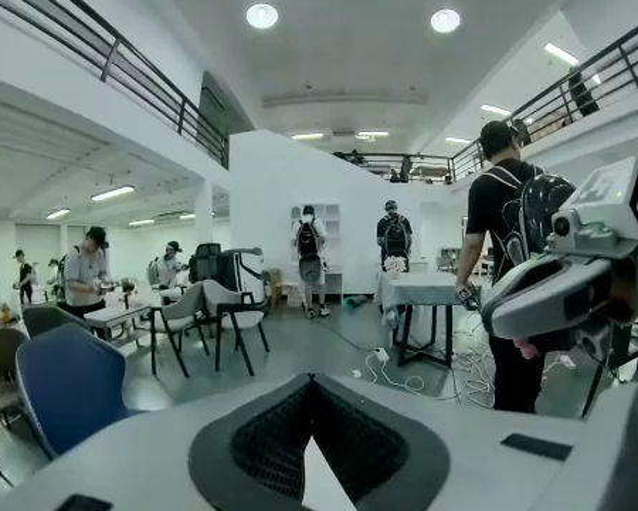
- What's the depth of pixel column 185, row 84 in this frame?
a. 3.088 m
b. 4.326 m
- a
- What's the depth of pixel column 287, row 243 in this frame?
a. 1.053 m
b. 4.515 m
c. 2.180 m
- b
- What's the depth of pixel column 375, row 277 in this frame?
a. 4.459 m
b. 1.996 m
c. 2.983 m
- a
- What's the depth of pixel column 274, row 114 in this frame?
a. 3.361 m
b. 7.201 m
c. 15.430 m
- b
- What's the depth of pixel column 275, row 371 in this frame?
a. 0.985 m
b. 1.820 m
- b
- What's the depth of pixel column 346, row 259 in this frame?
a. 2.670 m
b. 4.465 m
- b
